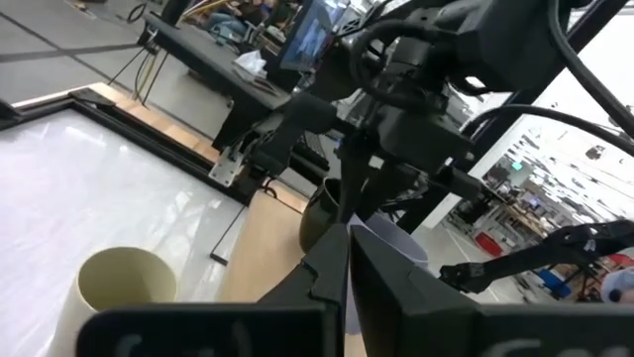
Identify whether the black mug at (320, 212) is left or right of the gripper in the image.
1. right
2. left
2.
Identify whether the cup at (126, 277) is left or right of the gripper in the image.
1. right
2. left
2.
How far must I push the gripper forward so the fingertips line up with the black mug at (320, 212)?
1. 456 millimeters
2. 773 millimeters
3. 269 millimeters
3.
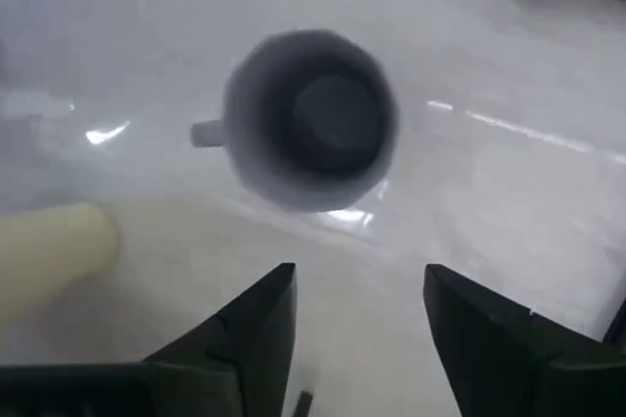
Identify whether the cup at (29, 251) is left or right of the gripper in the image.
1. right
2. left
2.
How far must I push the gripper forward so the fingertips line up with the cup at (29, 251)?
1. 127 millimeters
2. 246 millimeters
1.
